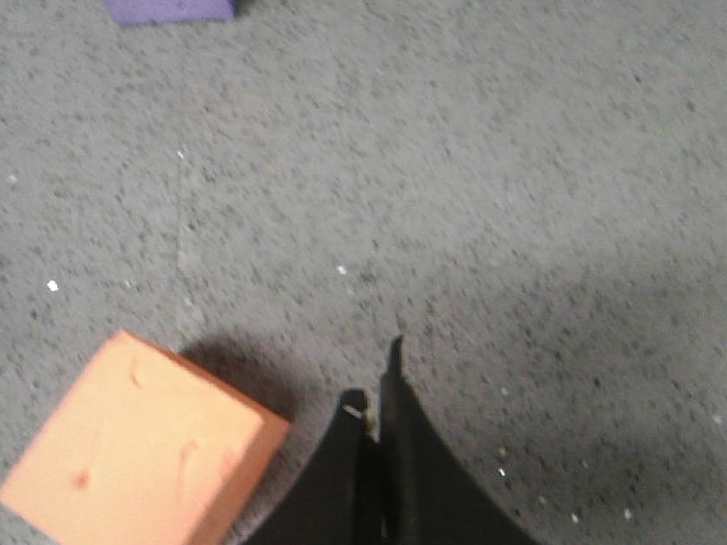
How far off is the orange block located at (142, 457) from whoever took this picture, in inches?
7.8 in
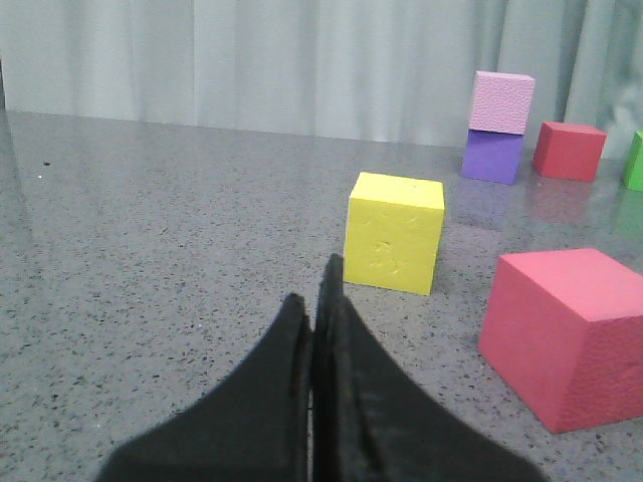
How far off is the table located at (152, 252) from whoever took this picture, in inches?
14.0 in
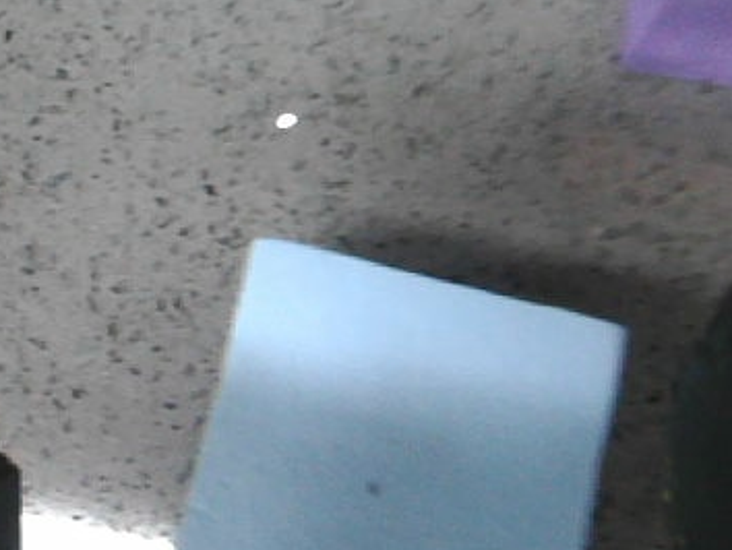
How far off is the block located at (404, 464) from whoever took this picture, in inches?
6.2 in
